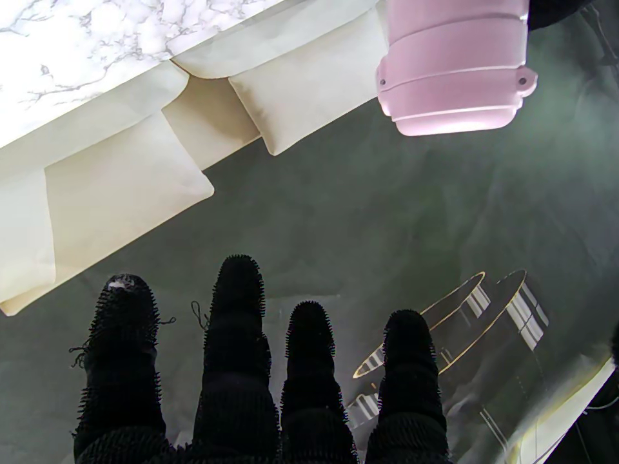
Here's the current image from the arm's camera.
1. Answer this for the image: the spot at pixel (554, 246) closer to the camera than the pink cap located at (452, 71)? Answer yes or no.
No
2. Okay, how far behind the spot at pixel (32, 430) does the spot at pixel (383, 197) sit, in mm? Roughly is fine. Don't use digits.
Two hundred seventy-four millimetres
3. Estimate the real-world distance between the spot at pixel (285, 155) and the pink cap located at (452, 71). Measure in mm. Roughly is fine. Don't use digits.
Four hundred ninety-six millimetres
